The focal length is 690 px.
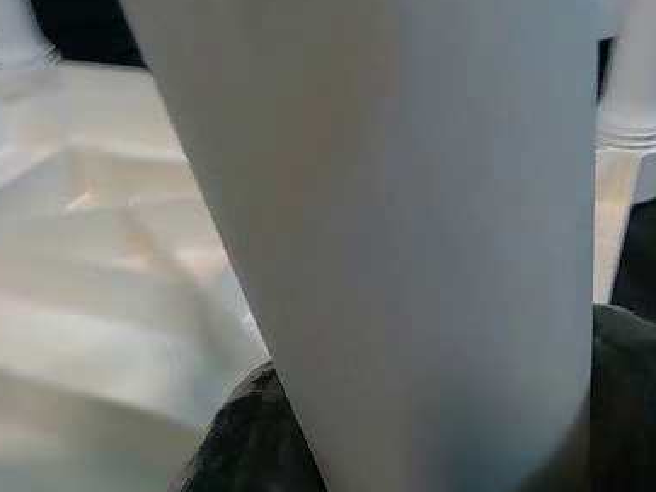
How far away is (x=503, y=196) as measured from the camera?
0.055 metres

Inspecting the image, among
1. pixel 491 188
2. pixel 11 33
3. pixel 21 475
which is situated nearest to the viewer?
pixel 491 188

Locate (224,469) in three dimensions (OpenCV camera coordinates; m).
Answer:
(-0.009, 0.021, 0.063)

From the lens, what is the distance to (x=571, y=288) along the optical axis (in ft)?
0.203

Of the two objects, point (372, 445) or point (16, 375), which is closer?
point (372, 445)

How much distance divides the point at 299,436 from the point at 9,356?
0.266 metres

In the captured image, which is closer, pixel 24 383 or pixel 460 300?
pixel 460 300

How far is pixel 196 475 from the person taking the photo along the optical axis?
0.064 meters

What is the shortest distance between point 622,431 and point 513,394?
0.013m

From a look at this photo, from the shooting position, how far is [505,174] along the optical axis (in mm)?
54

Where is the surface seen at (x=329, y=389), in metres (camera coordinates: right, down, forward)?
(0.000, 0.013, 0.065)

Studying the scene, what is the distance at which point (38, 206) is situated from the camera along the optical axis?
402 millimetres

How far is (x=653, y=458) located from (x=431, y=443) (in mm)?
21

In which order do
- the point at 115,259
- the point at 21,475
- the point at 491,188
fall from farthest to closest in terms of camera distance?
the point at 115,259 → the point at 21,475 → the point at 491,188

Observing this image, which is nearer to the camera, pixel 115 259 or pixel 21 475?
pixel 21 475

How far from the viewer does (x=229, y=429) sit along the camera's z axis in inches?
2.67

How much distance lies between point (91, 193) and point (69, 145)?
0.210 feet

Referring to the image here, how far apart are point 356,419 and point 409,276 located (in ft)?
0.056

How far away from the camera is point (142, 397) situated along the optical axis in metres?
0.275

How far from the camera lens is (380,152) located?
53mm

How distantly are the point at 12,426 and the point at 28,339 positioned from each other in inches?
2.31

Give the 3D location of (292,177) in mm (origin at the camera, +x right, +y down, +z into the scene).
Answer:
(-3, -5, 55)

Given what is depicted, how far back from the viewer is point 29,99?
0.507 m
